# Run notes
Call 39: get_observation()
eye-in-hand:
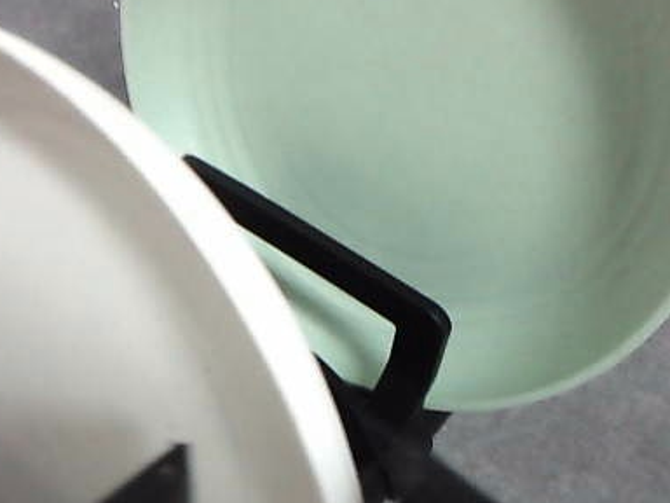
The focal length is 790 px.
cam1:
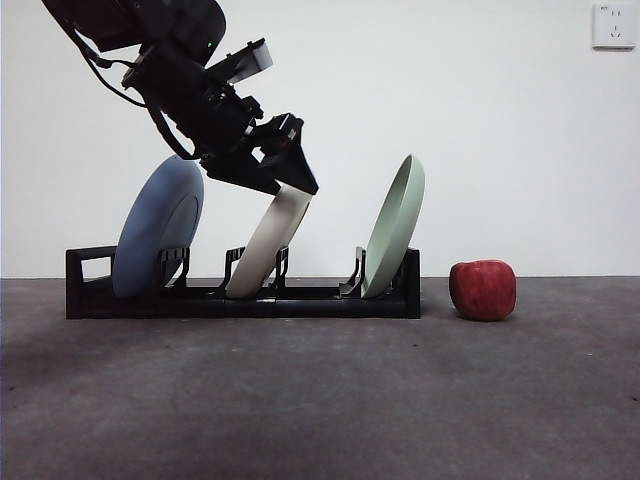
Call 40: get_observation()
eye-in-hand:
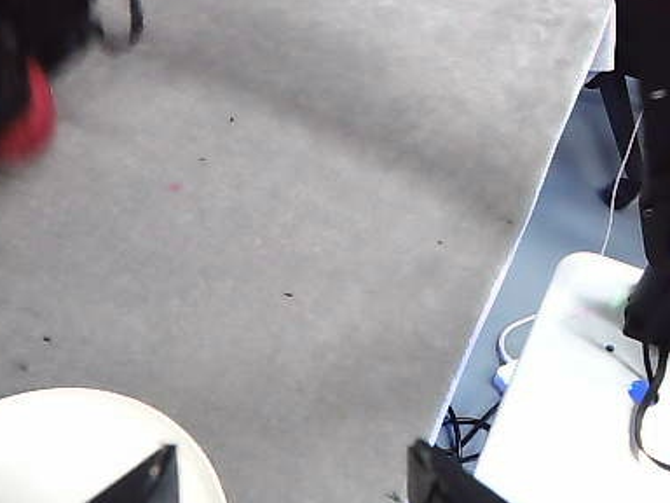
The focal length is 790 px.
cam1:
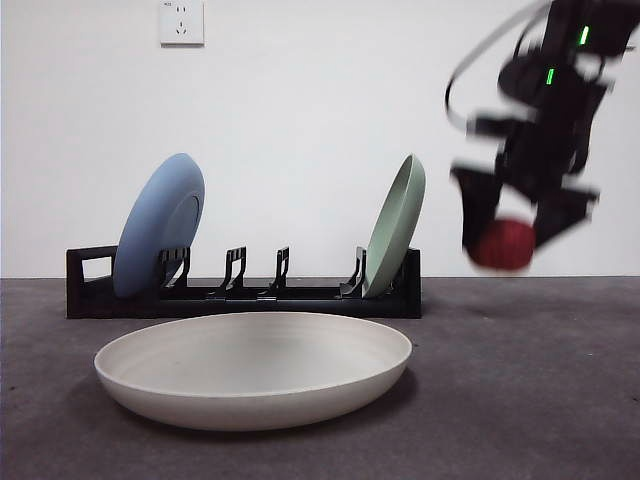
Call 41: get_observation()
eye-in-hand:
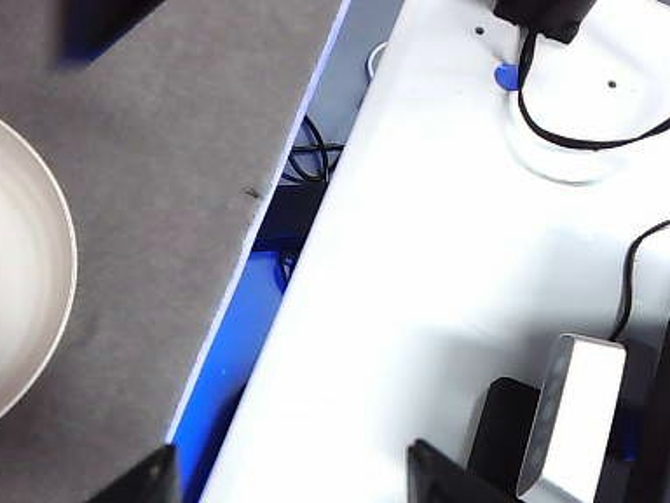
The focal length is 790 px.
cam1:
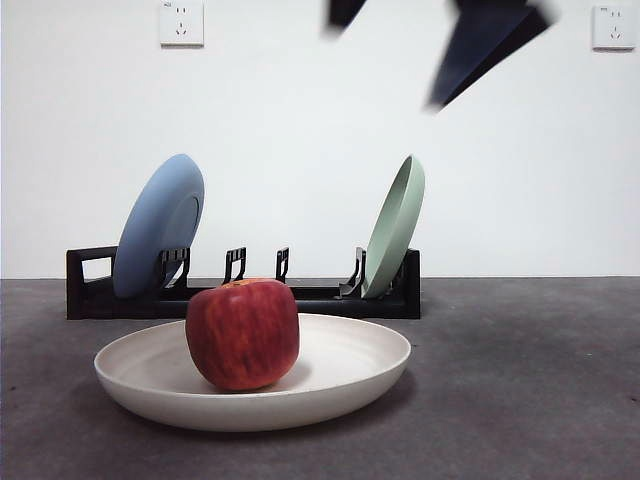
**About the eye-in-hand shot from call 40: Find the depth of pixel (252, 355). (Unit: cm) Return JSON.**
{"result_cm": 52.1}

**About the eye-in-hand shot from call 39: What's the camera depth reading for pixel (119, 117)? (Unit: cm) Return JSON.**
{"result_cm": 12.5}

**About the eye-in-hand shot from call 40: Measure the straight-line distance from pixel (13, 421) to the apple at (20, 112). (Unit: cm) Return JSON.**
{"result_cm": 22.9}

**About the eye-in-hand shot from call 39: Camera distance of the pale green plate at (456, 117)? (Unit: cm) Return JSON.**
{"result_cm": 24.3}

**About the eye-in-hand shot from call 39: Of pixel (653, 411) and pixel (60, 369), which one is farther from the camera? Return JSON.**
{"result": "pixel (653, 411)"}

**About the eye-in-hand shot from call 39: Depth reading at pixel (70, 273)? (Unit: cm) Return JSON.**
{"result_cm": 15.9}

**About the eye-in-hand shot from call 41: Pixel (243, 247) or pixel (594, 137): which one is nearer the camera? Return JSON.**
{"result": "pixel (243, 247)"}

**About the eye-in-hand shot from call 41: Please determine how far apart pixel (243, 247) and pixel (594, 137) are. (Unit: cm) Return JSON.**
{"result_cm": 24.2}

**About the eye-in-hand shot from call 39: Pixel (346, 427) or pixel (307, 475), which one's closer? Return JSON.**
{"result": "pixel (307, 475)"}

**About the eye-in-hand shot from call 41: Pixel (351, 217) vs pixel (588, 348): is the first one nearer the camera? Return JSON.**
{"result": false}

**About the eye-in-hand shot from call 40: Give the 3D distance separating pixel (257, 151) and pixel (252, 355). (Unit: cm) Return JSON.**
{"result_cm": 19.6}

